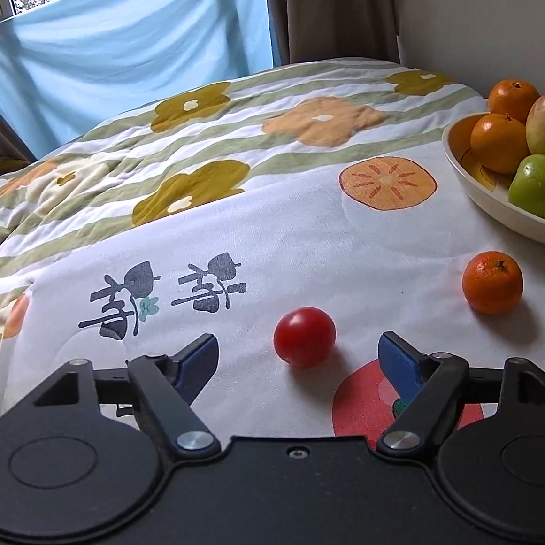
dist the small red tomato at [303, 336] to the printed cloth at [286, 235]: 0.10 metres
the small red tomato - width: 0.03 metres
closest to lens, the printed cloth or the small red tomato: The small red tomato
